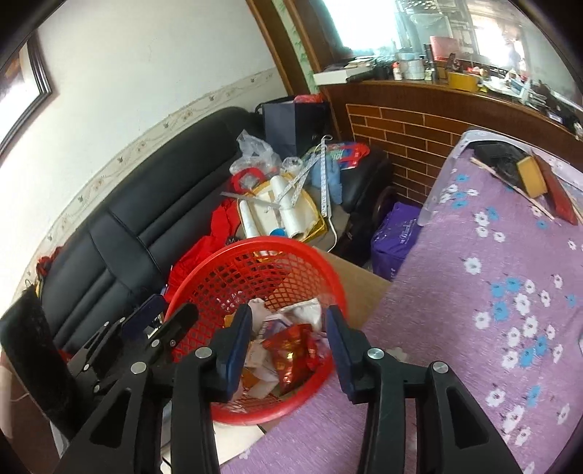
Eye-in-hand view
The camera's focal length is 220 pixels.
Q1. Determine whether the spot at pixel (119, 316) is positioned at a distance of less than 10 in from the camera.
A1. No.

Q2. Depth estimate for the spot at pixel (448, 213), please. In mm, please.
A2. 235 mm.

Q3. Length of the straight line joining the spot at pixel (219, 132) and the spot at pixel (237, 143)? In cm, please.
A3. 10.8 cm.

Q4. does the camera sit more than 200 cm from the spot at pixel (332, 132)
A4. No.

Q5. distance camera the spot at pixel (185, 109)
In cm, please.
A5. 93.1 cm.

